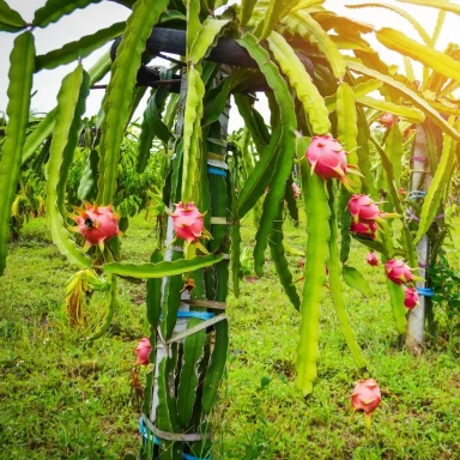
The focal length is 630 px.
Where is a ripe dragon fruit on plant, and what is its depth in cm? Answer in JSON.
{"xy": [97, 224], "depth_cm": 134.9}
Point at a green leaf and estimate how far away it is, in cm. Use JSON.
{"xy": [12, 145], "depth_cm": 148.4}
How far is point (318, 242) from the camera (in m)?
1.462
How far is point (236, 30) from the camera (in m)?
1.619
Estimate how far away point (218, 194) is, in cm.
179.3
